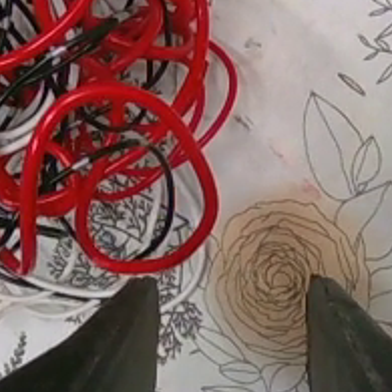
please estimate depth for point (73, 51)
Its depth is about 16cm.

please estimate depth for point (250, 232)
Its depth is about 19cm.

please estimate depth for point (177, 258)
Its depth is about 18cm.

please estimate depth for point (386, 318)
Its depth is about 18cm.

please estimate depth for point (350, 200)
Its depth is about 18cm.

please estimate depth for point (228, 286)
Its depth is about 19cm.

